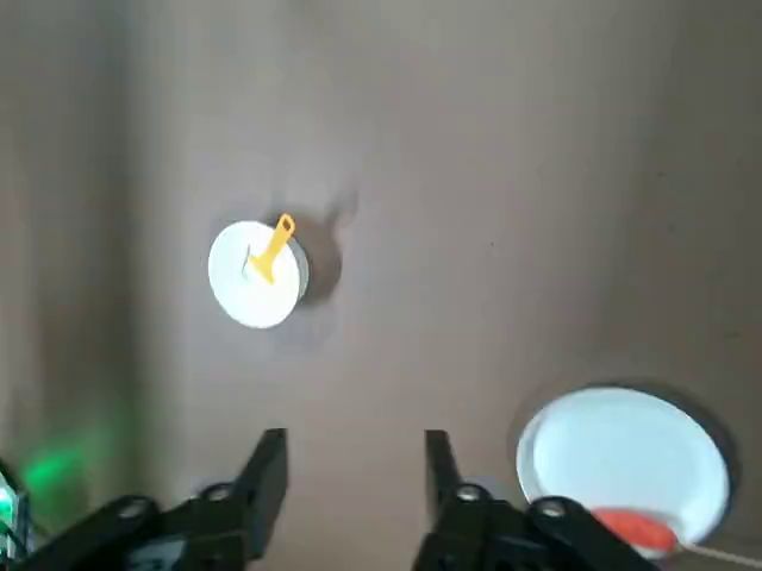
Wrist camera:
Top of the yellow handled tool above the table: 44 millimeters
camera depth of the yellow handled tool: 487 millimeters
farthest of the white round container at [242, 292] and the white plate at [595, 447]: The white round container
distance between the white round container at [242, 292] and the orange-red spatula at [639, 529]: 478 millimeters
